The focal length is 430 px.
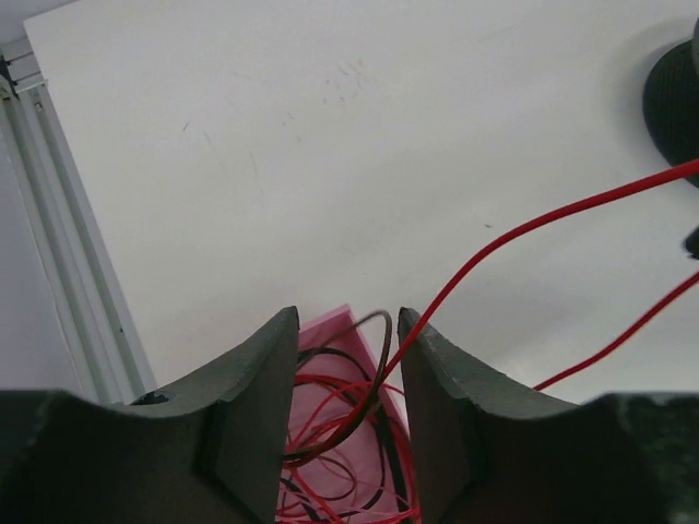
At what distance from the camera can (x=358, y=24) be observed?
17.28 inches

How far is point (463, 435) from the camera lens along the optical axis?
0.200ft

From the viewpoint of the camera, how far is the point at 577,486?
1.44 inches

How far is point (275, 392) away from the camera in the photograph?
0.100m

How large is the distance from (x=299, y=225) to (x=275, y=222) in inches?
0.82

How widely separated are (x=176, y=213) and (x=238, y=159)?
0.239 ft

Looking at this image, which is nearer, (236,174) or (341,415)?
(341,415)

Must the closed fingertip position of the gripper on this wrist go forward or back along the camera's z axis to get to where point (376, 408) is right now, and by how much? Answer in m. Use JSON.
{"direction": "forward", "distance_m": 0.140}

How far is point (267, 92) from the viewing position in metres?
0.411

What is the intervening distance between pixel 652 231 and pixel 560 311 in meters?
0.112

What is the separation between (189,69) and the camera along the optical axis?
1.387ft

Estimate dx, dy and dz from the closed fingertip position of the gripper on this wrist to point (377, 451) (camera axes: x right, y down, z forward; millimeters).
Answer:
(20, 111, 151)

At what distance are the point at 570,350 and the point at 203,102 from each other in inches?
15.38

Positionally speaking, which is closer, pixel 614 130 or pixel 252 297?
pixel 252 297

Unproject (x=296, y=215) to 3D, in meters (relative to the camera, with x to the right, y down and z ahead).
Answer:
(-0.047, -0.045, 0.367)

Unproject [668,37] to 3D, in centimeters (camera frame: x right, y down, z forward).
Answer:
(32.1, -23.4, 42.9)

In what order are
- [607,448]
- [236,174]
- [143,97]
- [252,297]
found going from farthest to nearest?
[143,97]
[236,174]
[252,297]
[607,448]

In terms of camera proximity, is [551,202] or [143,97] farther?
[143,97]

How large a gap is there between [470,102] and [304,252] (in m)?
0.215

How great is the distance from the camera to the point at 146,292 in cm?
34.7

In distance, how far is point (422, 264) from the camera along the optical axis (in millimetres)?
351

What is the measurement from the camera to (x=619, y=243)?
0.355m

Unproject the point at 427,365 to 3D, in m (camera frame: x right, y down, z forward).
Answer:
(0.017, 0.021, 0.095)

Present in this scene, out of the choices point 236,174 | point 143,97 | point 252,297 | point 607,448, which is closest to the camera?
point 607,448

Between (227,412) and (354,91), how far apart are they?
39.6 centimetres

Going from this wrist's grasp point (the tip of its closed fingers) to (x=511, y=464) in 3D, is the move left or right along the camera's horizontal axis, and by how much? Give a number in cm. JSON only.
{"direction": "right", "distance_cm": 2.1}

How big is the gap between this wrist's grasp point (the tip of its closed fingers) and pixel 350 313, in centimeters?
11.4
